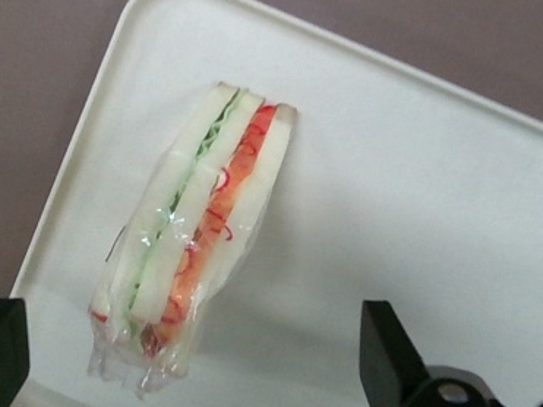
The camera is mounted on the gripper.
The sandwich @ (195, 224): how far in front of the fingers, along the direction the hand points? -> 9.8 centimeters
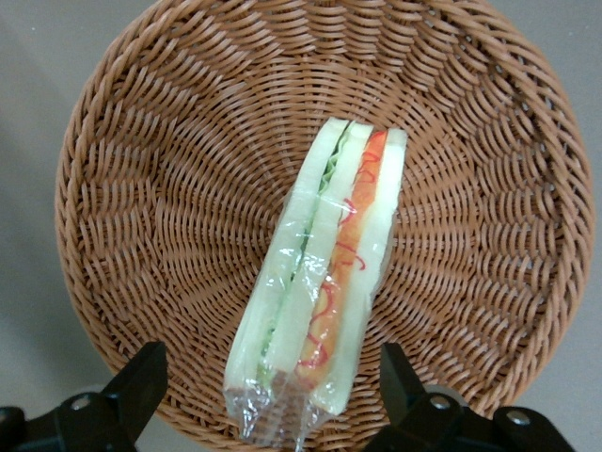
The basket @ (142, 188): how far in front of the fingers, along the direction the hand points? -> 9.2 centimeters
